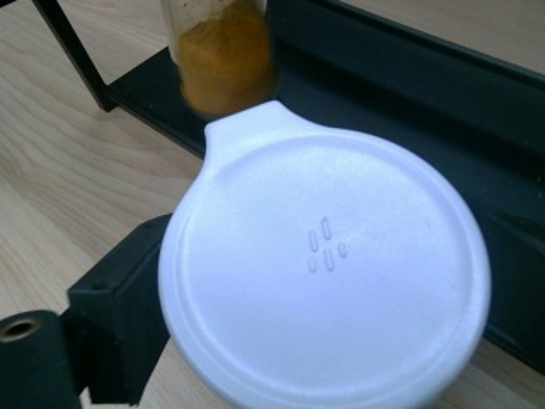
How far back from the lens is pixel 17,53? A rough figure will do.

about 13 in

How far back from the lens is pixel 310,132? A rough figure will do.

about 3 in

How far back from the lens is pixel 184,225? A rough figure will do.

about 3 in

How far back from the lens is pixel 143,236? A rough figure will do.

about 3 in

